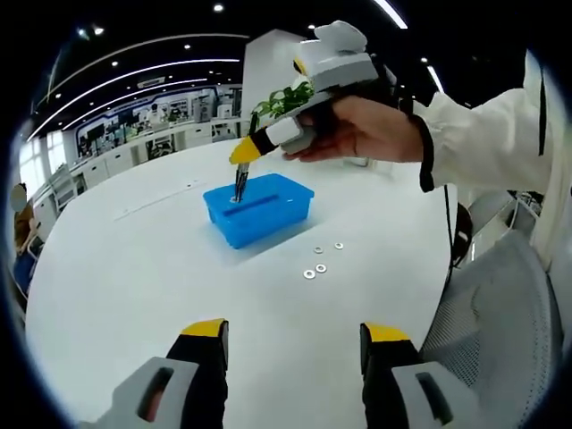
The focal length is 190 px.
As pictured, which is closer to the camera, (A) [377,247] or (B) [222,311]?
(B) [222,311]

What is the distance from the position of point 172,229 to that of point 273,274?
221 millimetres

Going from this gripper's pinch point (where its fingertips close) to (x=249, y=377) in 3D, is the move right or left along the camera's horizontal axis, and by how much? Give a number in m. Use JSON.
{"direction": "left", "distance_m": 0.048}

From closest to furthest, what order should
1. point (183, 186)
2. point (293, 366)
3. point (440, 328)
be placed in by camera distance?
1. point (293, 366)
2. point (440, 328)
3. point (183, 186)

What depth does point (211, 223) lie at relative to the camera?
325 millimetres

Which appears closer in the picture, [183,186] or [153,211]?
[153,211]

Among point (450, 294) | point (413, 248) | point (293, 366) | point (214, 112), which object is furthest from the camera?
point (214, 112)

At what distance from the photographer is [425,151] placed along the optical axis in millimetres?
141

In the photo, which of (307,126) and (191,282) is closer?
(307,126)

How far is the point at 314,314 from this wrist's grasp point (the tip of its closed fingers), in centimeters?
9.7

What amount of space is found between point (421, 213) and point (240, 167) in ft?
1.508

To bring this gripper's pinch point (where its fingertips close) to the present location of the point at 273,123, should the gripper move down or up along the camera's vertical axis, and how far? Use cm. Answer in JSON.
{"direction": "up", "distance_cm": 15.8}

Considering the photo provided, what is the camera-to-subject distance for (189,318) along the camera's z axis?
0.584 feet

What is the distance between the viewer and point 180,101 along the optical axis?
11.664 feet

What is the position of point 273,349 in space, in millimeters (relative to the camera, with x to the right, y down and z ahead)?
(-23, 123, 165)

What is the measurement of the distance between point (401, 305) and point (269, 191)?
331 millimetres

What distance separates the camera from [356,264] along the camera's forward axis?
27.0 centimetres

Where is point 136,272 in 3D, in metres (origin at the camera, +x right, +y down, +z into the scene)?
(-0.253, 0.067, 0.213)

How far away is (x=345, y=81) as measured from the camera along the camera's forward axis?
12.3 centimetres

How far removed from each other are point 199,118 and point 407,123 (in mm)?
3158

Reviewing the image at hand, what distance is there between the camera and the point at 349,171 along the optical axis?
0.614m

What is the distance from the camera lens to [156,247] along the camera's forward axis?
262 millimetres

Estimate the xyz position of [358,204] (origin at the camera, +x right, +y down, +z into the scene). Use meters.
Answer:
(0.147, -0.060, 0.422)

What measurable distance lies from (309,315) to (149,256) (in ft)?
0.886

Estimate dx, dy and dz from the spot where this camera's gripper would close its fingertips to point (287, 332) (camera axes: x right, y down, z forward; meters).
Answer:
(-0.013, 0.052, 0.068)

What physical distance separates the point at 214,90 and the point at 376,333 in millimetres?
5943

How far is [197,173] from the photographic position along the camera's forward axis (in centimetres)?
52.4
